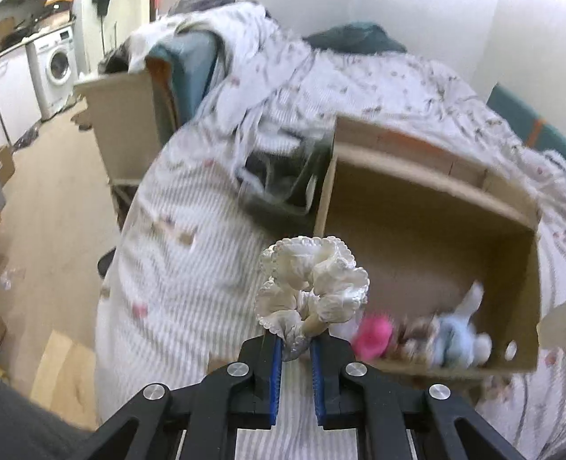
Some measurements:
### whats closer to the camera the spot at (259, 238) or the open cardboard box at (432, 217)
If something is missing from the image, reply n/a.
The open cardboard box at (432, 217).

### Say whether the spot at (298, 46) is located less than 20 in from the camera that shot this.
No.

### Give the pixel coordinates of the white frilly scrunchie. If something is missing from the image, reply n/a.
(312, 286)

